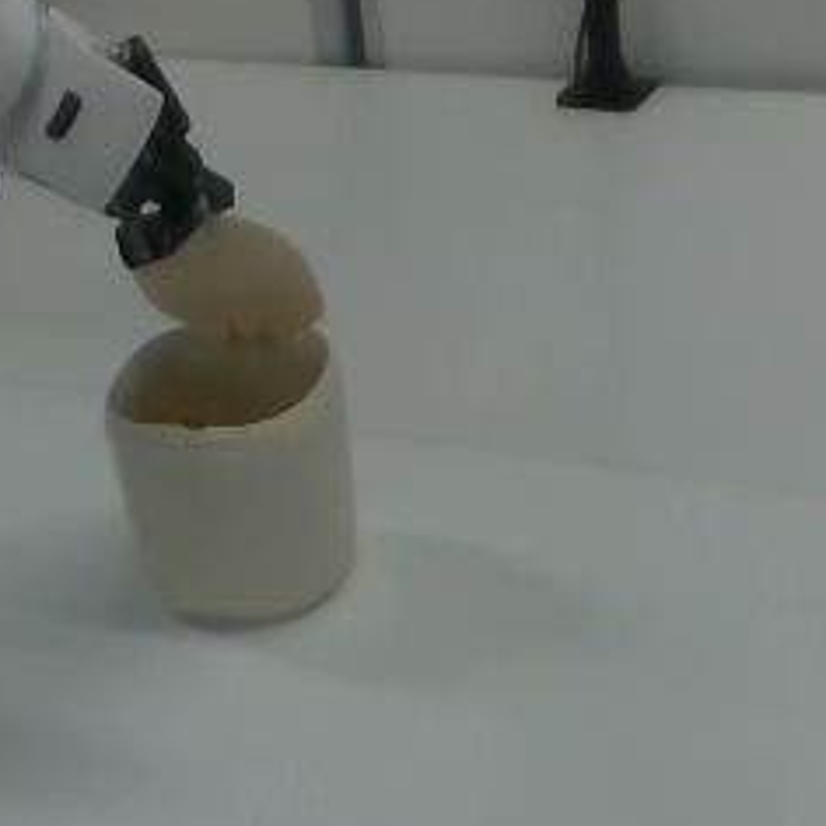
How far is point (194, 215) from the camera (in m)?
1.133
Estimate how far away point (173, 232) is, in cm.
110.7
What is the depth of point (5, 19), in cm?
95.8
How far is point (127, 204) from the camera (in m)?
1.082
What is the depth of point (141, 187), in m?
1.092
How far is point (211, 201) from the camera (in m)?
1.168
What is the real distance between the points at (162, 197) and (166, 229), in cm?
5.1
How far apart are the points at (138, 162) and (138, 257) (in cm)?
4.8
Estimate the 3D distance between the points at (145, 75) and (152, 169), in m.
0.062
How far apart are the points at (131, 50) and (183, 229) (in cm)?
9.9
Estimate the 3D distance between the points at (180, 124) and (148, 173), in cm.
5.8
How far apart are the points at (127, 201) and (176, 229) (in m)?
0.039
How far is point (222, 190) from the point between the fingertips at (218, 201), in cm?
1.8
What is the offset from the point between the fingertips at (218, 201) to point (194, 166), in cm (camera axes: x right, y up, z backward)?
-1.2, 1.2, 4.2
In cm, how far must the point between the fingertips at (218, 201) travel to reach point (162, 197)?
5.3
